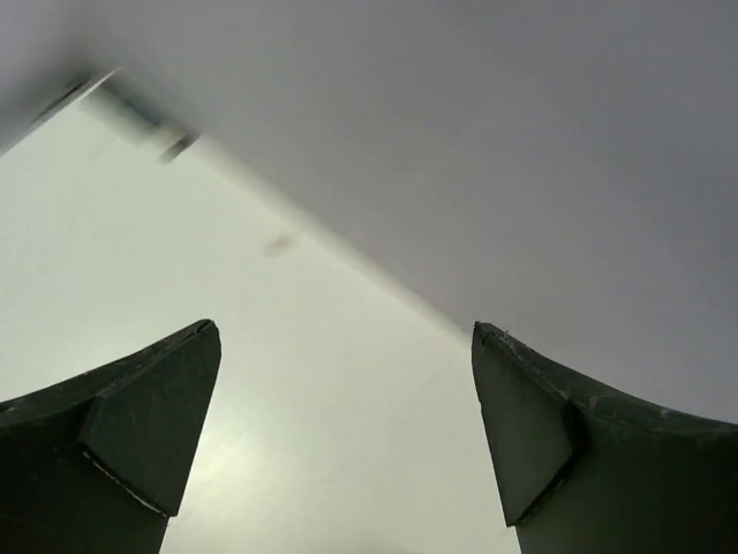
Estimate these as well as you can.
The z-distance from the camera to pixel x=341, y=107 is 45.1 cm.
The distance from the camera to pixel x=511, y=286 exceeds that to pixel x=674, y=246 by 12.1 cm.
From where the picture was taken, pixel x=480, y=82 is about 38.3 cm away.
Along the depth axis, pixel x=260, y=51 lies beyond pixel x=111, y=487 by 34.8 cm.
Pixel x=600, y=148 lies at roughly 38.8 cm from the camera.
